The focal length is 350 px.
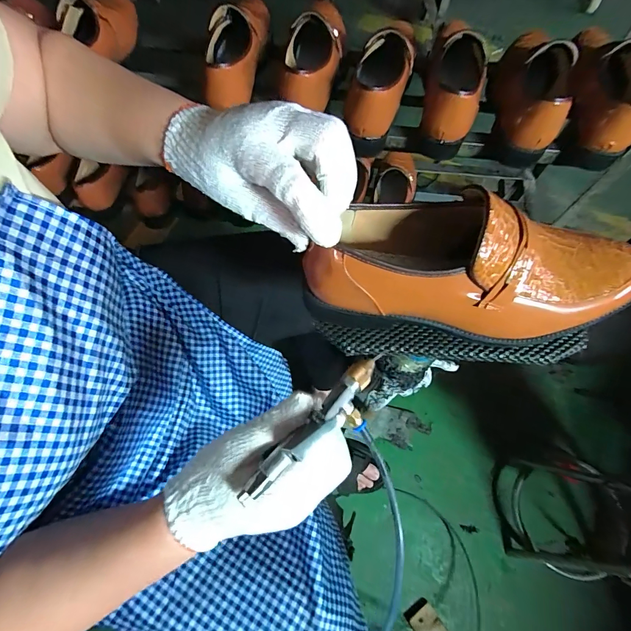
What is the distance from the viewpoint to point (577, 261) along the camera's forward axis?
0.909 feet

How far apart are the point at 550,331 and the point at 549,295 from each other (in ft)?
0.12

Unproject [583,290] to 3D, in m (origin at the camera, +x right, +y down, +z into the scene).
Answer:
(0.204, -0.019, 0.272)

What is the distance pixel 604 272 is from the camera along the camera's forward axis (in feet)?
0.90

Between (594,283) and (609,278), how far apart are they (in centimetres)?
1.2

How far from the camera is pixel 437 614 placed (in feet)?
2.48

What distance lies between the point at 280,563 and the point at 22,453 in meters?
0.31

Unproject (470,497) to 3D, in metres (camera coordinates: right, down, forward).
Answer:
(0.379, 0.445, 0.851)

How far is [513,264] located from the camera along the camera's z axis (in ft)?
0.81

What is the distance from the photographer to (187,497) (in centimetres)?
23.5

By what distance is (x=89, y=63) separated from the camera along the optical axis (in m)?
0.32

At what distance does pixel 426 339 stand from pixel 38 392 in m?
0.28

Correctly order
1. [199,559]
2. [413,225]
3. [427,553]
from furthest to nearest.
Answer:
[427,553] → [199,559] → [413,225]

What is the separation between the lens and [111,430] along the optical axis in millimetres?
363

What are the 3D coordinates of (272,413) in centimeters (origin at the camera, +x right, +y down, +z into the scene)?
(-2.9, 6.7, 23.7)

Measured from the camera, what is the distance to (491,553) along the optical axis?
812 millimetres

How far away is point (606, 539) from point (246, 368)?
95.1 centimetres

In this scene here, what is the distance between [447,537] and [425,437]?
22.6 centimetres

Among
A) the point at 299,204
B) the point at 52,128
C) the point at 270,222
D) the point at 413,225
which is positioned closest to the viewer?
the point at 299,204

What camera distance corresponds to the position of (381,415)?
919 millimetres

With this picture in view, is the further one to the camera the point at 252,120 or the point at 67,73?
the point at 67,73

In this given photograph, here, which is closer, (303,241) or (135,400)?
(303,241)

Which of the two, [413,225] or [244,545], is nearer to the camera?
[413,225]
